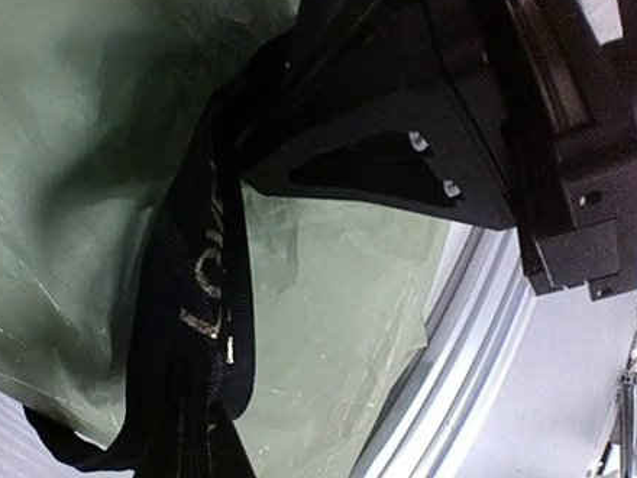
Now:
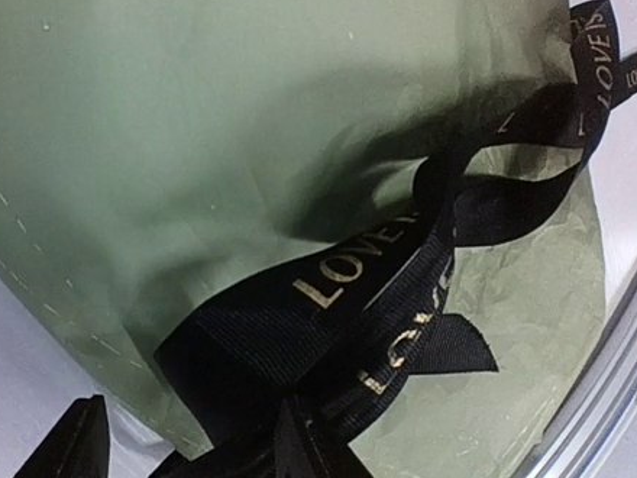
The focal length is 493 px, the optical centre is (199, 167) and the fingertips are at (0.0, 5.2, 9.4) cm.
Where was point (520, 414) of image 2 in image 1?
[378, 307]
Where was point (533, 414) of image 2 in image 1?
[393, 307]
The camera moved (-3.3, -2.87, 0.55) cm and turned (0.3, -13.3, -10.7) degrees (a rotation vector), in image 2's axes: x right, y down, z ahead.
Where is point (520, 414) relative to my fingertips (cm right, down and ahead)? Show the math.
Same point in image 1: (378, 307)
Lens distortion: too large to triangulate
Estimated depth ≈ 15.2 cm
Right of the camera ≈ 12.9 cm
Down from the camera ≈ 9.9 cm
Offset = (right, down, depth) − fingertips = (12.9, 9.9, 15.2) − (0.0, 5.2, 9.4) = (12.9, 4.7, 5.8) cm
Between the fingers? no
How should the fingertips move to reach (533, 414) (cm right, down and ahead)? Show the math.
Same point in image 1: (393, 307)
Lens distortion: too large to triangulate
Estimated depth ≈ 15.4 cm
Right of the camera ≈ 13.9 cm
Down from the camera ≈ 10.2 cm
Offset = (right, down, depth) − fingertips = (13.9, 10.2, 15.4) − (0.0, 5.2, 9.4) = (13.9, 5.0, 6.0) cm
Between the fingers? no
